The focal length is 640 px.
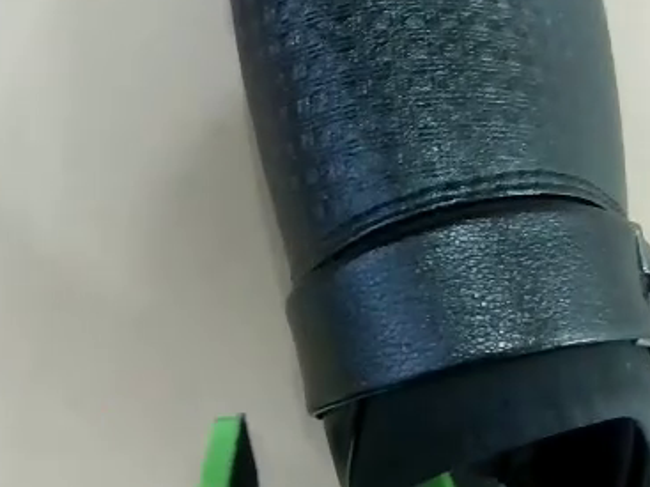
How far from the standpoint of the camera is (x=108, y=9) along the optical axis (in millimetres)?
149

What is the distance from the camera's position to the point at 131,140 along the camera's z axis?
16.3 cm

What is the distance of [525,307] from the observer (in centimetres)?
10.0

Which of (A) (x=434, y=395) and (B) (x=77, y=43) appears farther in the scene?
(B) (x=77, y=43)

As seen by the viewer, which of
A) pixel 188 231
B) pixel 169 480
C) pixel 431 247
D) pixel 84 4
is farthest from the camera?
pixel 169 480

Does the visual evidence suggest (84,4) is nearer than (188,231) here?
Yes

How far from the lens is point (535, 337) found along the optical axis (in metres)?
0.100

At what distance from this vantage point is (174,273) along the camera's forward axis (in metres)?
0.180

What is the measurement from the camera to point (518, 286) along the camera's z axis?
10.1cm

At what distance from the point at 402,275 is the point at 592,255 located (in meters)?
0.033

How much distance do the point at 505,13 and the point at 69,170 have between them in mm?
118

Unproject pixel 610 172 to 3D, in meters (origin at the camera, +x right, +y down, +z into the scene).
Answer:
(0.054, -0.014, 0.113)

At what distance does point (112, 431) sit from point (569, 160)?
16.6 centimetres

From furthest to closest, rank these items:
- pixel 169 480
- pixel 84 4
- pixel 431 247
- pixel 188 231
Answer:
pixel 169 480, pixel 188 231, pixel 84 4, pixel 431 247

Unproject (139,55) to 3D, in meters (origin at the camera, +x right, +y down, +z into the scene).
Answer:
(-0.047, -0.048, 0.155)

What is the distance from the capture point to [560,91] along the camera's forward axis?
0.108 meters

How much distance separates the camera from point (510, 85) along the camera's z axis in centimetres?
10.5

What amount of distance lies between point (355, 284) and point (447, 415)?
0.088 ft

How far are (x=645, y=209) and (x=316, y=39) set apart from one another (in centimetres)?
13.1

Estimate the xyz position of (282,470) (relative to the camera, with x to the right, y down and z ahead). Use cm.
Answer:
(-1.5, 7.8, 21.2)

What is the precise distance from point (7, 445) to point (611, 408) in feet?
0.635

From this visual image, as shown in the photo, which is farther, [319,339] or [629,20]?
[629,20]

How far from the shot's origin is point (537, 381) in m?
0.098
